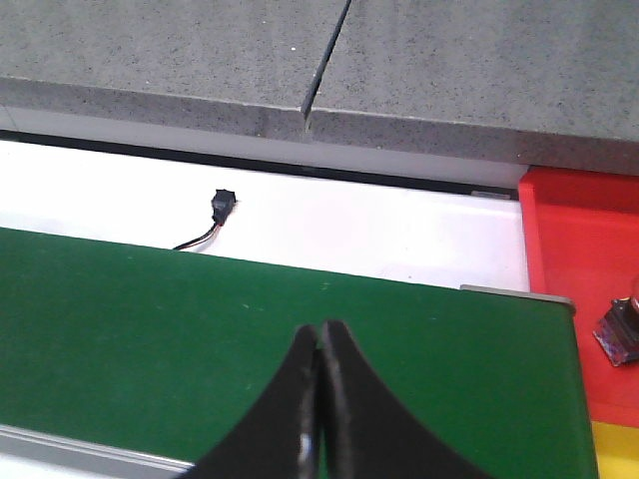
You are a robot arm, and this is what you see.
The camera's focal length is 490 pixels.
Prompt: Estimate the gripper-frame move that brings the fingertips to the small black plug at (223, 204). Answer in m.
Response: Left by 0.101 m, down by 0.083 m, forward by 0.382 m.

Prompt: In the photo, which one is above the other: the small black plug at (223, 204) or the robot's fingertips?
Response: The small black plug at (223, 204).

